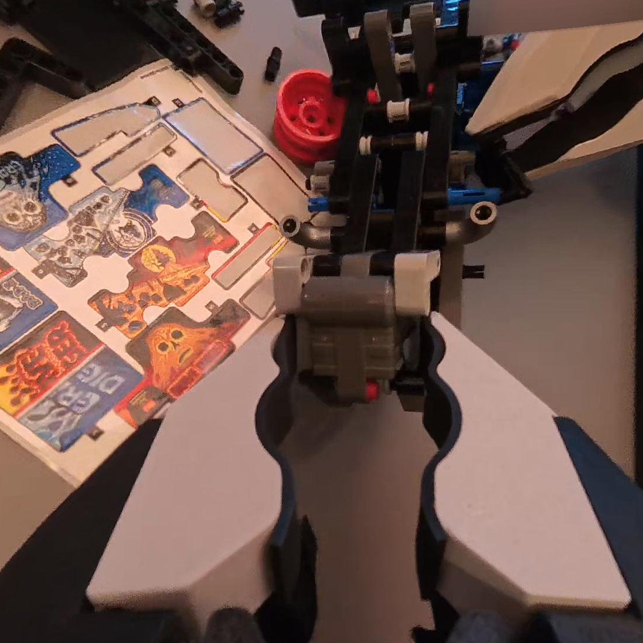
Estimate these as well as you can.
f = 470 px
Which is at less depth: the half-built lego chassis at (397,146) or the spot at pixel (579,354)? the half-built lego chassis at (397,146)
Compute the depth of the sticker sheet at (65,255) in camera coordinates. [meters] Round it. 0.16 meters
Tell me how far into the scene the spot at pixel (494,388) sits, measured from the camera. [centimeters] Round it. 10 centimeters
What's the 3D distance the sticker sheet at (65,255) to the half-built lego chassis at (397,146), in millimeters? 112 millimeters
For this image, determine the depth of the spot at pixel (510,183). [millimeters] 153 millimeters
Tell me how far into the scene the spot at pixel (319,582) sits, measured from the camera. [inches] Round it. 6 inches
